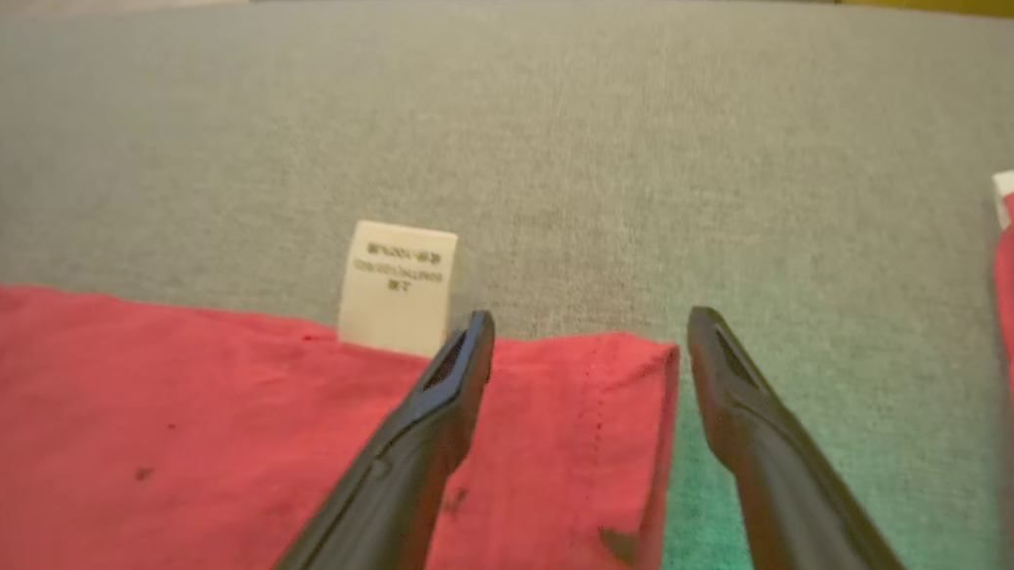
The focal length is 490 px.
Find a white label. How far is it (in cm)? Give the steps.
Location: (399, 286)
Opposite edges: (389, 350), (406, 227)
Size in pixels = √((406 − 389)² + (350 − 227)²) = 124 px
Actual size ≈ 3.7 cm
Distance from the camera = focal length × actual size ÷ size in pixels = 490 × 3.7 ÷ 124 = 14.6 cm
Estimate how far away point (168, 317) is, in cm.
15.7
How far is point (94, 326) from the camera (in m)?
0.15
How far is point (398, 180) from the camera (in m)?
0.20
